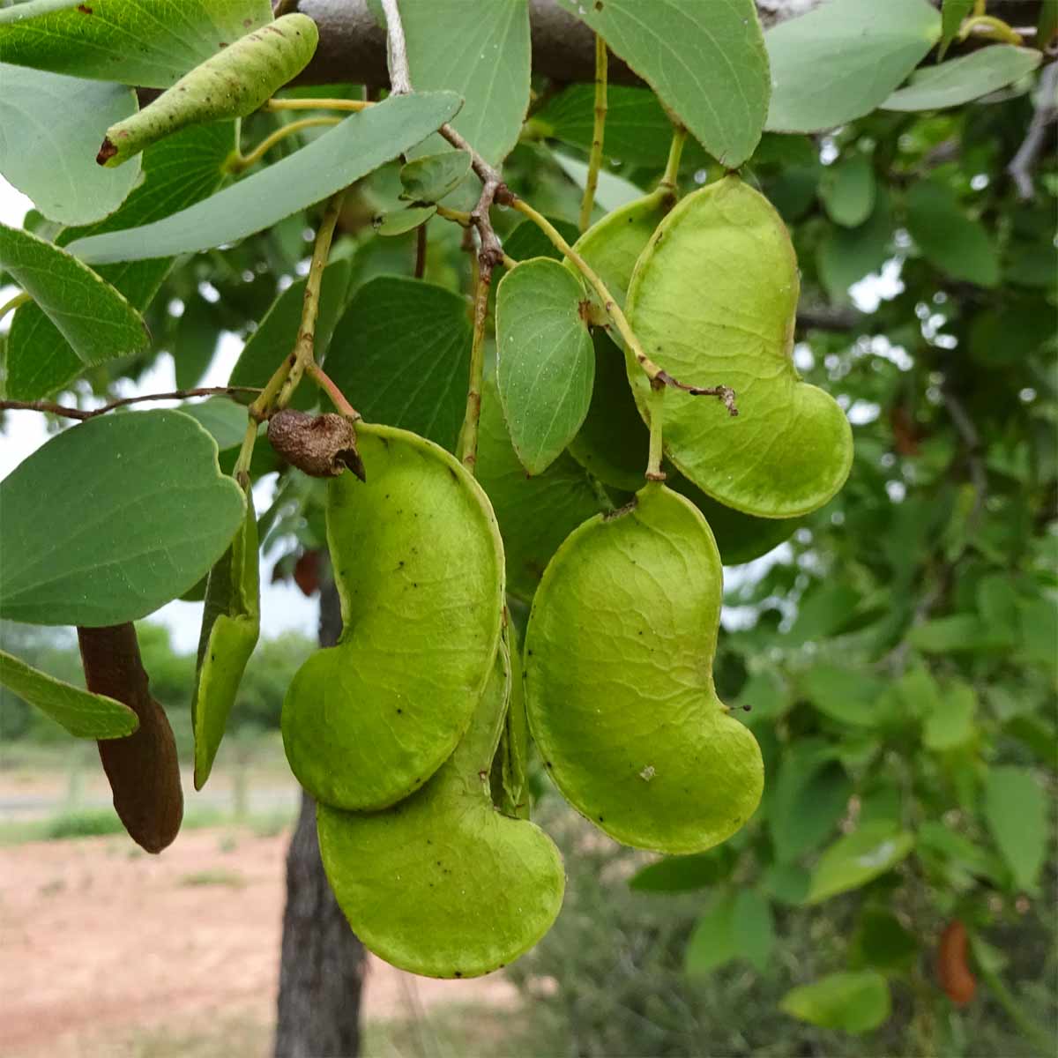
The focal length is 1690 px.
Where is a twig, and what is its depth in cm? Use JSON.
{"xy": [619, 314], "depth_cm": 23.1}
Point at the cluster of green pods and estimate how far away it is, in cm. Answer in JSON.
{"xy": [585, 591], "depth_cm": 22.8}
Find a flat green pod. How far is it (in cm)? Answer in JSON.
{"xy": [397, 624], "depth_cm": 21.8}
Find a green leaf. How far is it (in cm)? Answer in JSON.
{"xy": [282, 181], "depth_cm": 23.0}
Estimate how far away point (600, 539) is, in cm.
23.1
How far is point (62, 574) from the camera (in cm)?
22.8
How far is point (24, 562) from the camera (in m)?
0.23
